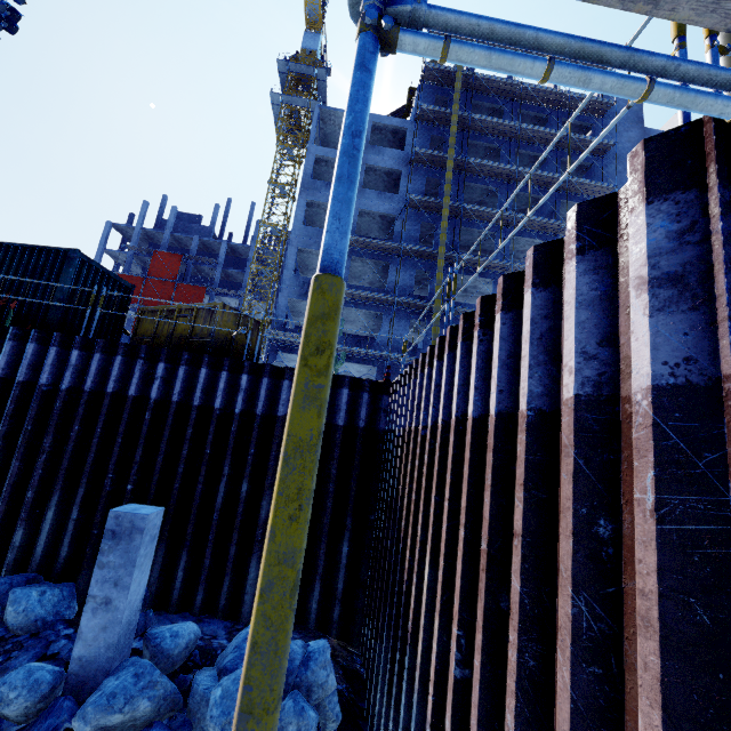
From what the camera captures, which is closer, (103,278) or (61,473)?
(61,473)

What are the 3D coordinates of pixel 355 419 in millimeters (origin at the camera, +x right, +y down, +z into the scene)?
(-241, 1348, 9078)

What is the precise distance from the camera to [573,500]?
1.90m

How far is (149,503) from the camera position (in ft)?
26.9

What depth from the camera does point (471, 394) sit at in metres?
3.58

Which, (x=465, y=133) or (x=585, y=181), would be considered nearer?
(x=585, y=181)

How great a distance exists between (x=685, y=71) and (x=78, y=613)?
11.5 metres

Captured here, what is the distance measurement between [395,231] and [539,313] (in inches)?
1065

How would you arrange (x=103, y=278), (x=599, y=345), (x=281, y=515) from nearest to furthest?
(x=281, y=515)
(x=599, y=345)
(x=103, y=278)

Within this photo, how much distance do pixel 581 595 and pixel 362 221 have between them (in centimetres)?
3130

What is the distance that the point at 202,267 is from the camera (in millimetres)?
51719

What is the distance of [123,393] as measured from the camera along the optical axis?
8.75 metres

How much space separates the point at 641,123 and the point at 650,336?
43557 mm

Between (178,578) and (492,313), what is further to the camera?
(178,578)

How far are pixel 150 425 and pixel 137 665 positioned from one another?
4794 millimetres

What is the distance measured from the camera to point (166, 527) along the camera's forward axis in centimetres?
813

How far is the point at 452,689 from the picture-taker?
9.87 feet

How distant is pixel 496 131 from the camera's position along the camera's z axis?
97.3 ft

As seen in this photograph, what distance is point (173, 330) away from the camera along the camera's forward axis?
10.8 meters

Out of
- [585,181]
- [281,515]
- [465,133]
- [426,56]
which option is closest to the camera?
[281,515]

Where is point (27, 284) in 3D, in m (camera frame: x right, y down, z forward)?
(-9.28, -2.22, 10.05)

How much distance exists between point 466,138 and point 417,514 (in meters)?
33.3

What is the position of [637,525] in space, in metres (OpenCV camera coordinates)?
(1.11, 0.66, 1.49)
